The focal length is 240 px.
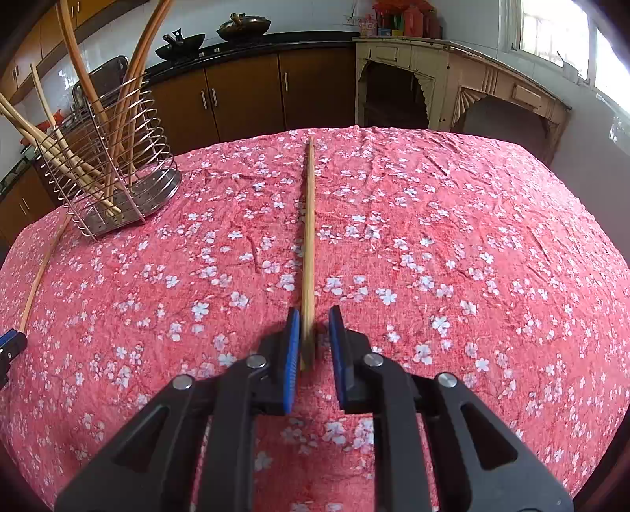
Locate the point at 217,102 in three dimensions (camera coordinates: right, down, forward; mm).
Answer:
(-487, -780, 968)

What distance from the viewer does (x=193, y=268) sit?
5.91 inches

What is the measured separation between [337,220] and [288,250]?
0.144ft

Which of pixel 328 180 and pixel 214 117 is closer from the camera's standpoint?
pixel 328 180

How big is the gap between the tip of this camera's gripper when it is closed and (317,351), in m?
0.02

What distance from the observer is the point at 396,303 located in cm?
13.0

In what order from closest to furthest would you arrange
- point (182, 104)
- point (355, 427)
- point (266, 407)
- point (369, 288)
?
1. point (266, 407)
2. point (355, 427)
3. point (369, 288)
4. point (182, 104)

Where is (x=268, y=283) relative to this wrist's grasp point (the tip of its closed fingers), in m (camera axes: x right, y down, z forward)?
(-0.028, -0.021, 0.012)

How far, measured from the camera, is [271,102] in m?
1.05

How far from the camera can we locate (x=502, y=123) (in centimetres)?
87.8

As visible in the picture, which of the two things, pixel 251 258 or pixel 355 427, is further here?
pixel 251 258

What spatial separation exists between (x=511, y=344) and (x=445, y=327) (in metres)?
0.05

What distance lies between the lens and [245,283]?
14.2cm

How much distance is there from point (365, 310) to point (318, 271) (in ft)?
0.12

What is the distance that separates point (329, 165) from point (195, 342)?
0.20 meters

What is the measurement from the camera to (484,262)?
14.5 cm

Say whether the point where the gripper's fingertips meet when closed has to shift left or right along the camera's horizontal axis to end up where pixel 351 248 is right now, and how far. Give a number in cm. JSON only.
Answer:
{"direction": "right", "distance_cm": 2.3}

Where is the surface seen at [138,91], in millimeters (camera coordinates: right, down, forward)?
(-142, -133, 120)

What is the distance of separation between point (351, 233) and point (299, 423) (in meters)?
0.12

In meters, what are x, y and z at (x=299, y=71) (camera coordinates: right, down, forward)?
(-0.075, -0.916, 0.941)

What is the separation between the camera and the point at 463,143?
29.2cm

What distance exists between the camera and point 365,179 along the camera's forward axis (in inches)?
8.36

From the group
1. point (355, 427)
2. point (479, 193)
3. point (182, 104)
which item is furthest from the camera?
point (182, 104)

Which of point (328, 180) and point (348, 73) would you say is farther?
point (348, 73)

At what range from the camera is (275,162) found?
23.4 centimetres

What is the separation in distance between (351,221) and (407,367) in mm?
108

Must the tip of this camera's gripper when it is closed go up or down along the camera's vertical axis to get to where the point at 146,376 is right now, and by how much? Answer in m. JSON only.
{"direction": "down", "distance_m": 0.031}
